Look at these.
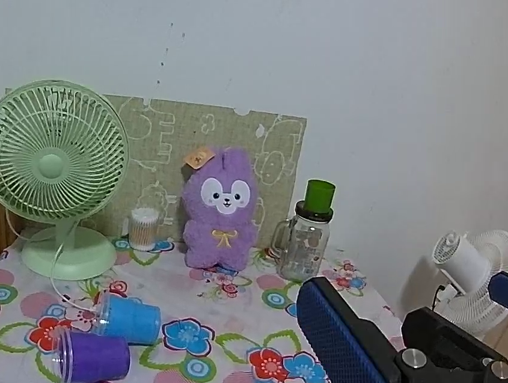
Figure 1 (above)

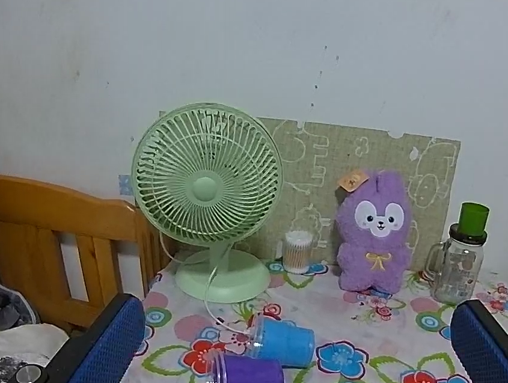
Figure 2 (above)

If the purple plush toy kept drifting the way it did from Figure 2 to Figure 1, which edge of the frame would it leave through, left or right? Left
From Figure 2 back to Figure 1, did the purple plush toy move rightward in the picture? No
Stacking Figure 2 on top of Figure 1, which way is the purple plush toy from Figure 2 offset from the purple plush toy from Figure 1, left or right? Right
